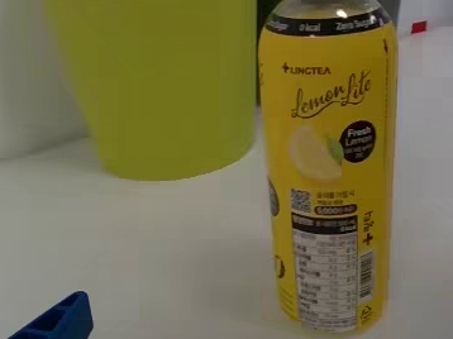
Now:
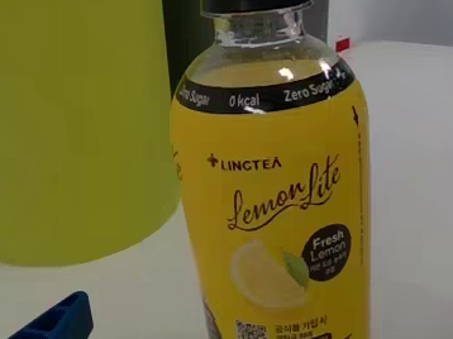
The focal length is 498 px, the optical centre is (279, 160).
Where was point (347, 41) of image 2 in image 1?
[424, 23]
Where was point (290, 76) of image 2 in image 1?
[343, 14]
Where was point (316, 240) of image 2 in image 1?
[350, 131]
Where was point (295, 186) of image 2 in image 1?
[338, 88]
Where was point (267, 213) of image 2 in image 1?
[318, 105]
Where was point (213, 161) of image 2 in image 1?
[285, 68]
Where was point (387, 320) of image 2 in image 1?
[414, 241]
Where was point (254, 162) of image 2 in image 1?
[313, 69]
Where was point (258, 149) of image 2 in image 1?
[316, 60]
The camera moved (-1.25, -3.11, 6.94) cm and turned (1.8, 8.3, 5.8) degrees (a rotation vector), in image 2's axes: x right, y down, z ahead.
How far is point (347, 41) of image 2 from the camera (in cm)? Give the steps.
Match in image 1: (424, 23)
Lens distortion: small
Corrected for the turn = (424, 23) rotated by (-1.8, -8.3, -5.8) degrees = (335, 34)
Shift in x = 335 − 347 = -12 px
Pixels from centre = 335 − 279 = 56 px
Depth = (focal length × move right − pixels from centre × move ahead) ÷ shift = (498 × (-1.25) − 56 × 6.94) ÷ (-12) = (-622.5 − 388.64) ÷ (-12) = -1011.14 ÷ (-12) = 84.3 cm
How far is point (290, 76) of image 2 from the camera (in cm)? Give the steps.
Match in image 1: (343, 14)
Lens distortion: small
Corrected for the turn = (343, 14) rotated by (-1.8, -8.3, -5.8) degrees = (256, 30)
Shift in y = 30 − 76 = -46 px
Pixels from centre = 30 − 160 = -130 px
Depth = (focal length × move down − pixels from centre × move ahead) ÷ shift = (498 × (-3.11) − (-130) × 6.94) ÷ (-46) = (-1548.78 − (-902.2)) ÷ (-46) = -646.58 ÷ (-46) = 14.1 cm
